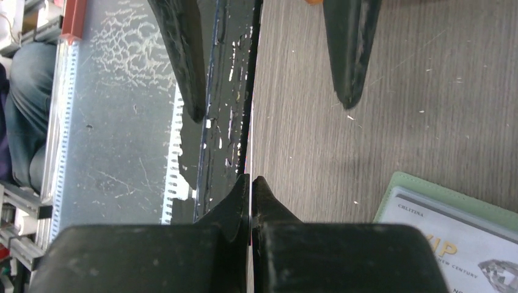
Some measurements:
Question: In which direction and by how much should the end effector translate sideways to align with the pale VIP credit card at pixel <473, 246>?
Answer: It comes to 156 mm right.

Question: camera to the pale VIP credit card at pixel <473, 246> distance pls
Answer: Close to 184 mm.

